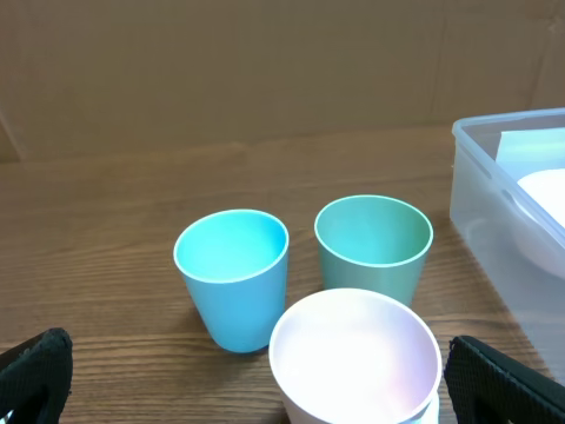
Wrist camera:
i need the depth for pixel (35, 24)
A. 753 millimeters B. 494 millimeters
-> B
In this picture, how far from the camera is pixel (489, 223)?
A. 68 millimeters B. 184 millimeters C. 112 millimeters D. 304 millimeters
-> D
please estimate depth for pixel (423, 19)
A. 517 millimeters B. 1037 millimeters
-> A
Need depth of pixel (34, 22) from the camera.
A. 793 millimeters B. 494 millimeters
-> B
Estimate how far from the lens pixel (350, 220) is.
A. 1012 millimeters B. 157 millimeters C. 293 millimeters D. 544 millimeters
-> C
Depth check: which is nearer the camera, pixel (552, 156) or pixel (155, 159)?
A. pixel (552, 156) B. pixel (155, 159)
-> A
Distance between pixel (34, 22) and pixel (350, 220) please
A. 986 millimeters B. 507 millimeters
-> B
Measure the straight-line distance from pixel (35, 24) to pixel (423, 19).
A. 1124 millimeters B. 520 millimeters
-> B
